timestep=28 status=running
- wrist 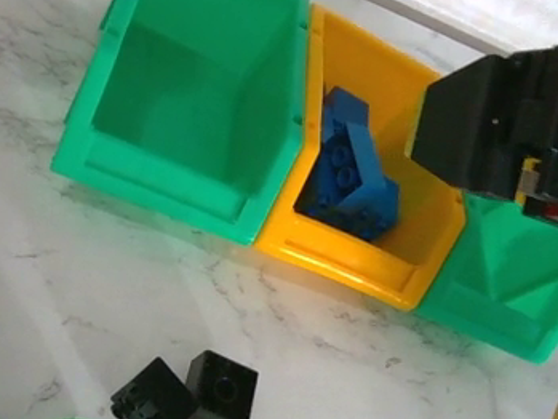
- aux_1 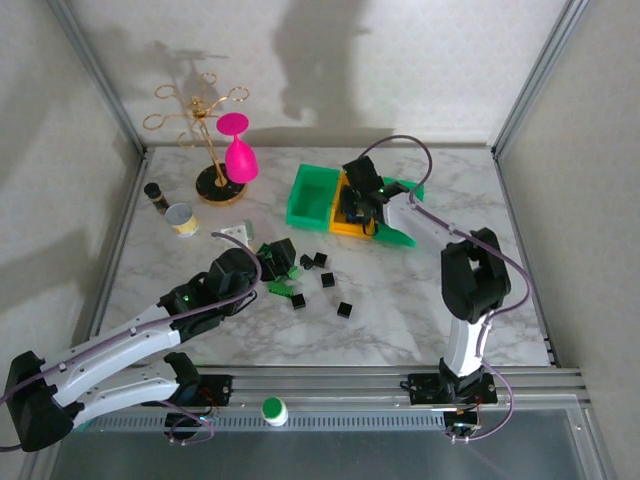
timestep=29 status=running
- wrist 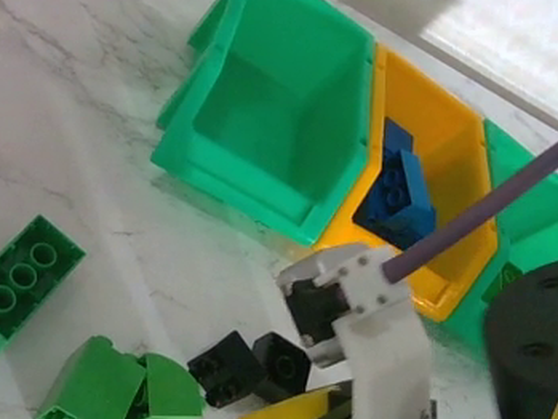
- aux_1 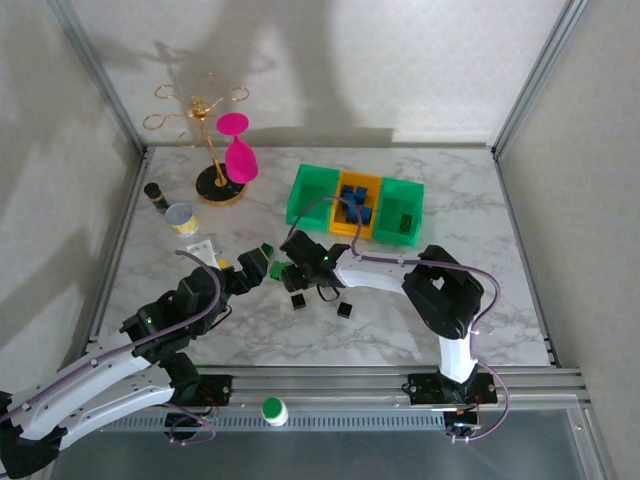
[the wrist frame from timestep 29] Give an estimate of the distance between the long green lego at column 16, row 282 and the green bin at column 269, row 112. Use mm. 261 millimetres
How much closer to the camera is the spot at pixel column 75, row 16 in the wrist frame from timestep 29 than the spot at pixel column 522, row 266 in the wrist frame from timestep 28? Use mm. 72 millimetres
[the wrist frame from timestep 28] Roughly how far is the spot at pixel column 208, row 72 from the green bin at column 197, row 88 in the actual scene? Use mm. 22 millimetres
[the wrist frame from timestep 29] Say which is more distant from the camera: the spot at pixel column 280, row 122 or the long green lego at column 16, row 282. The spot at pixel column 280, row 122
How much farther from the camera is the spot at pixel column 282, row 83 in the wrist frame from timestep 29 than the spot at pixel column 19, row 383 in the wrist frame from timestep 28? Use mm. 245 millimetres
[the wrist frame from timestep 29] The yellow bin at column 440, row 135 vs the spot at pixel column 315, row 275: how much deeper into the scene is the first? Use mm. 323 millimetres
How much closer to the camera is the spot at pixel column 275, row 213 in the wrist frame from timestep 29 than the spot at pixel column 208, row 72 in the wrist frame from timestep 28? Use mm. 61 millimetres
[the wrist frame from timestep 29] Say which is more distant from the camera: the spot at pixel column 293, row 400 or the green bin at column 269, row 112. The green bin at column 269, row 112
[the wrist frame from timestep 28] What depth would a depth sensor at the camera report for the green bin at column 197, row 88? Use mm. 444 millimetres
